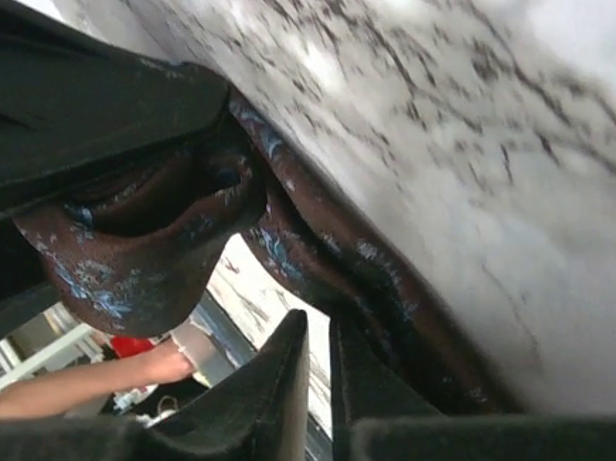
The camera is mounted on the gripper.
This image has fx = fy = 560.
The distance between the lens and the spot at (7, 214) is 11 cm.
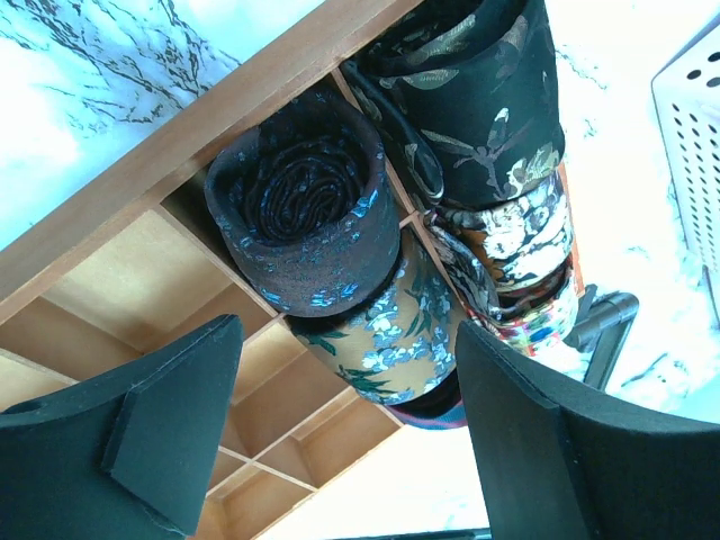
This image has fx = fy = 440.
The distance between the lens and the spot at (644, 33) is 28 cm.
